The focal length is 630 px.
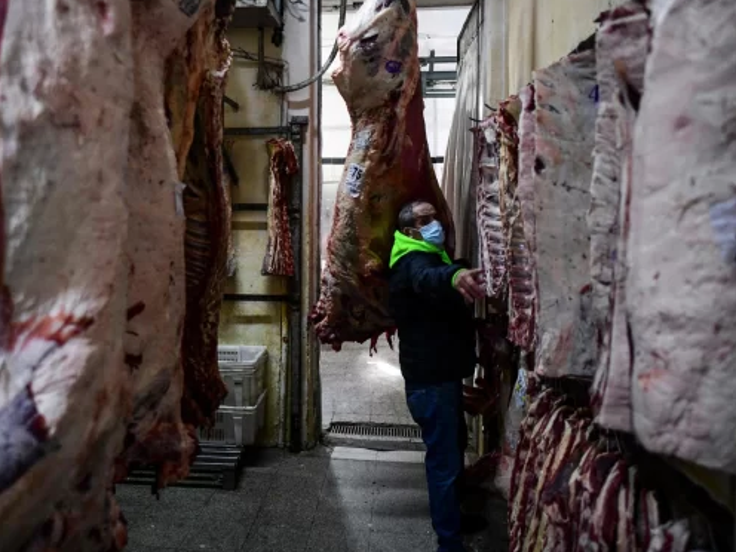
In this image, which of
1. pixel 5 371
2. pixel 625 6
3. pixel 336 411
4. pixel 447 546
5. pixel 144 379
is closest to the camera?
pixel 5 371

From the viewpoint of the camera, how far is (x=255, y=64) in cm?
416

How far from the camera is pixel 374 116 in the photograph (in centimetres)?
326

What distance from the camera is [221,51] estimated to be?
184 cm

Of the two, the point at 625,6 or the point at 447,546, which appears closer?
the point at 625,6

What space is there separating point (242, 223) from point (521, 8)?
2.19 meters

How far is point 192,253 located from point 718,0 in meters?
1.47

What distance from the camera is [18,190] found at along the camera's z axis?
2.93 ft

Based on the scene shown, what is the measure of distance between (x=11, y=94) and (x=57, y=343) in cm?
37

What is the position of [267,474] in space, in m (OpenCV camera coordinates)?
(-0.62, 1.21, 3.90)

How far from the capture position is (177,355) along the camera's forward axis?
1.32 meters

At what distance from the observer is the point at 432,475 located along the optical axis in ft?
9.87

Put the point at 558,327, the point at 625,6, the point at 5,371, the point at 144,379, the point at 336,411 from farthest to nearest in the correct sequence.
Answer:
the point at 336,411 → the point at 558,327 → the point at 144,379 → the point at 625,6 → the point at 5,371

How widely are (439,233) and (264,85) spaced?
1.82 m

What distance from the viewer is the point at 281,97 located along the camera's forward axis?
164 inches

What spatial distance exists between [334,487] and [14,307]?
122 inches

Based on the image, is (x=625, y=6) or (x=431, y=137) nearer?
(x=625, y=6)

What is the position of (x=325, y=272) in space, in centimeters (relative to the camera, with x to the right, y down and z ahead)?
(-24, -2, 352)

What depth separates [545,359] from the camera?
1.51 metres

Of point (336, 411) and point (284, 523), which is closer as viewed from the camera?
point (284, 523)

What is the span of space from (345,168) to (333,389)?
9.28ft

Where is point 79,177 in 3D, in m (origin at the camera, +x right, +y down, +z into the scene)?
(-0.44, -0.15, 0.92)

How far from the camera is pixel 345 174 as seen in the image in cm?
329
